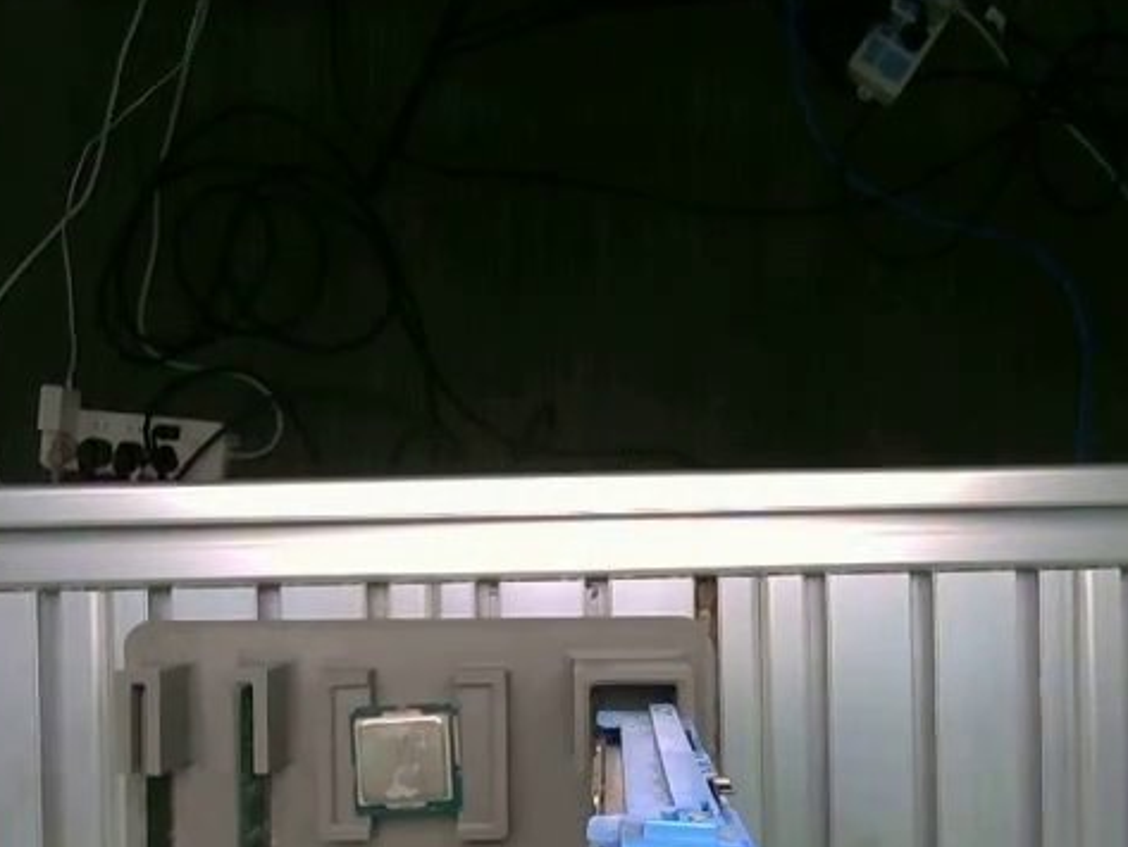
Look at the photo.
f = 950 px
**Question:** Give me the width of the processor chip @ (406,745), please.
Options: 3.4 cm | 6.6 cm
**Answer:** 3.4 cm

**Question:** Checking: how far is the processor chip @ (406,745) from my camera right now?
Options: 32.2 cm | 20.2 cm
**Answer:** 32.2 cm

